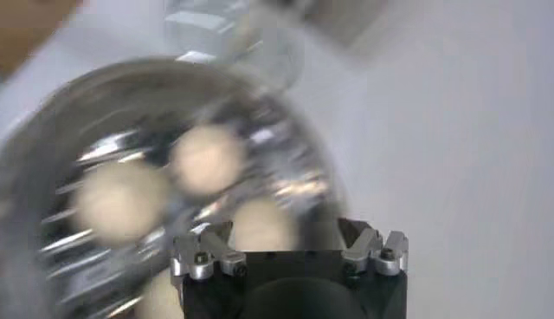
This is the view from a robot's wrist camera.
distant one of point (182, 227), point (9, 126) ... point (9, 126)
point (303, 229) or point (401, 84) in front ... point (303, 229)
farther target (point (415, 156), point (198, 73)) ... point (415, 156)
